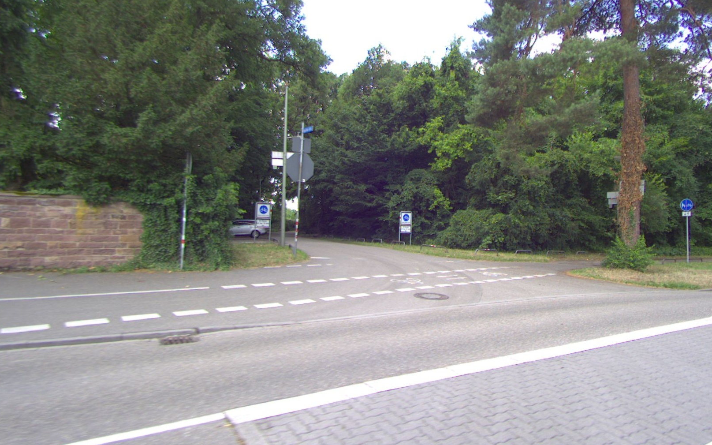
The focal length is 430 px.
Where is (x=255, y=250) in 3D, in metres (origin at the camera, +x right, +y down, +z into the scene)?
(-3.21, 0.86, 14.22)

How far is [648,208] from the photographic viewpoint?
2823cm

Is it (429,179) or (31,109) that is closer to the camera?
(31,109)

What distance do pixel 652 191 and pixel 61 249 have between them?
102ft

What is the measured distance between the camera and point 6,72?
1104 cm

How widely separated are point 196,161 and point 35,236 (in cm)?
460

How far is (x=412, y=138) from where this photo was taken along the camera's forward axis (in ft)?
93.0

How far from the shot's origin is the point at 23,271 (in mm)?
9722

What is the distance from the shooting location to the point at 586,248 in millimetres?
28396

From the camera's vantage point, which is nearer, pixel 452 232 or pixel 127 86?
pixel 127 86

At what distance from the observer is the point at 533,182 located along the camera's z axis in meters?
23.4

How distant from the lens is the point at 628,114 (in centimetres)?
1548

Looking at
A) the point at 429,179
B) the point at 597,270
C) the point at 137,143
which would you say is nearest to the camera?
the point at 137,143

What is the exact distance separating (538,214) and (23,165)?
2254 cm

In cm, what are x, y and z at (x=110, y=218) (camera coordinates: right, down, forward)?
(-598, -9, 1092)

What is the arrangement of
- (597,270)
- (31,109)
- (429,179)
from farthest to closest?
(429,179) > (597,270) > (31,109)

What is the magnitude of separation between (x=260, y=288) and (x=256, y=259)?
3.62 meters

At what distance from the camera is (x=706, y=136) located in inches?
1324

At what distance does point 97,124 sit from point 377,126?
20.6 m

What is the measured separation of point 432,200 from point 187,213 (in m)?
18.2

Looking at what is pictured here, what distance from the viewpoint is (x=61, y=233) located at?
10426 millimetres

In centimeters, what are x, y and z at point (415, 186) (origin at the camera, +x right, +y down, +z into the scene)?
(403, -232, 2867)

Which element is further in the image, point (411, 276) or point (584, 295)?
point (411, 276)
